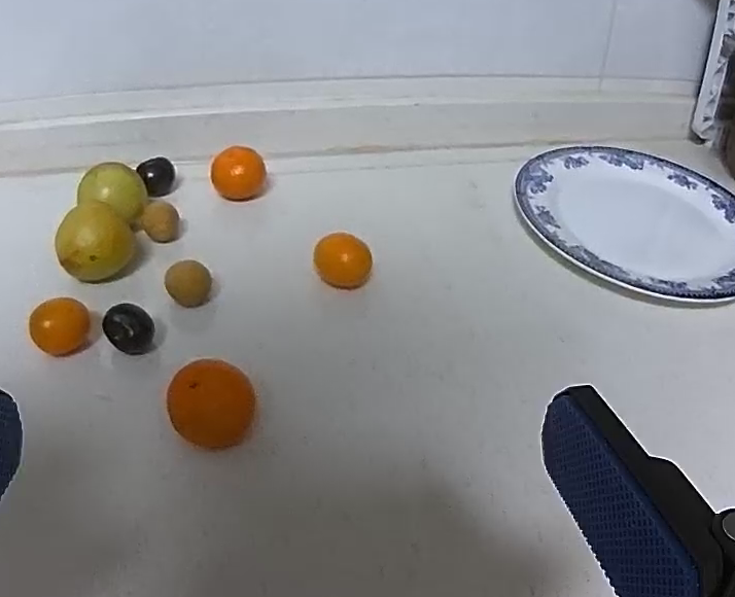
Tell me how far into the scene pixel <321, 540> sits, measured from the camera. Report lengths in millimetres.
About 248 mm.

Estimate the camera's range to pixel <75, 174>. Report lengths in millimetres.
Maybe 462 mm.

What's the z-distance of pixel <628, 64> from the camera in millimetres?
544 mm.

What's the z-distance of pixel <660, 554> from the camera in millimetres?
About 73 mm.

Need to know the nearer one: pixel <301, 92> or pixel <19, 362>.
Pretty sure it's pixel <19, 362>.

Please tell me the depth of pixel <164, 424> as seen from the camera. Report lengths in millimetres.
Somewhere near 286 mm.

